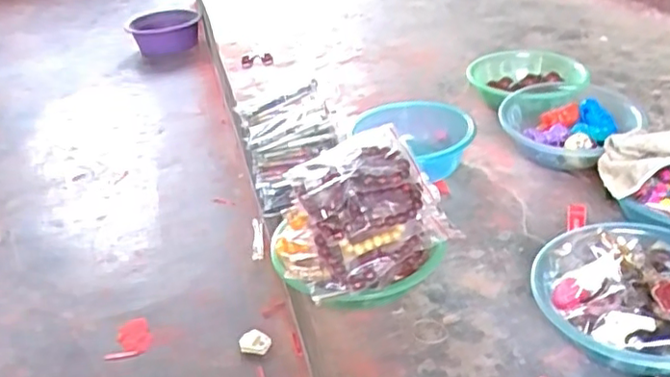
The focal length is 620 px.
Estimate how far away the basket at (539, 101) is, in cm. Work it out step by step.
Edge pixels: (500, 125), (647, 121)
Physical span ≈ 25.6 cm
Span in pixels = √((647 − 500)² + (125 − 121)²) = 147 px
Depth = focal length × physical span / span in pixels = 620 × 25.6 / 147 = 108.0 cm
